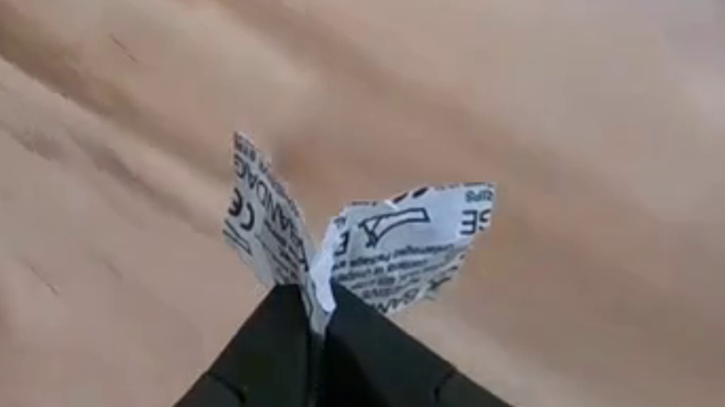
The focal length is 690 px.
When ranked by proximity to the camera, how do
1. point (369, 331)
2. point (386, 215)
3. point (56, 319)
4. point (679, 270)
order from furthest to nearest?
point (679, 270), point (56, 319), point (386, 215), point (369, 331)

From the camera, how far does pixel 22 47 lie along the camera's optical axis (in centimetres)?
19.2

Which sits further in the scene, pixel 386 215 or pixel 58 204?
pixel 58 204

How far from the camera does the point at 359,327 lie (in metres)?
0.089

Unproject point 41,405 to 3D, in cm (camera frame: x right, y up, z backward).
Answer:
(-8.2, -5.2, -16.7)

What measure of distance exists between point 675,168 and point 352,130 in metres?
0.087

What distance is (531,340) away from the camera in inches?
7.25

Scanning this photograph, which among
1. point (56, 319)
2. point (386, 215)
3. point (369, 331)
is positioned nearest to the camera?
point (369, 331)

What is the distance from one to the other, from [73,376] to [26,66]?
0.092m

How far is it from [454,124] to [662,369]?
0.267ft

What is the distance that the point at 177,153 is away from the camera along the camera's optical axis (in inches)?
7.42

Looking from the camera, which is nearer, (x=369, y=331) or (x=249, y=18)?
(x=369, y=331)

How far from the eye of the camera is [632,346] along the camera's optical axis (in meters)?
0.186

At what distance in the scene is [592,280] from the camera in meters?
0.190

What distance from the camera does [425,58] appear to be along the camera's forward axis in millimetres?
204

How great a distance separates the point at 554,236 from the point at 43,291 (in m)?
0.137

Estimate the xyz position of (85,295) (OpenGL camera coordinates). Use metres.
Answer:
(-0.074, -0.025, -0.175)

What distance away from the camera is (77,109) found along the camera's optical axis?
0.620ft

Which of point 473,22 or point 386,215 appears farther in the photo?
point 473,22

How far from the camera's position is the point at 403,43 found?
204 mm

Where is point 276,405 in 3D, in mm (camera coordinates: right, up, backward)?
(-8, -20, -66)

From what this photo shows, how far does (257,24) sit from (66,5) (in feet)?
0.195

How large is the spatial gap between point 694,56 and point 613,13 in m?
0.025
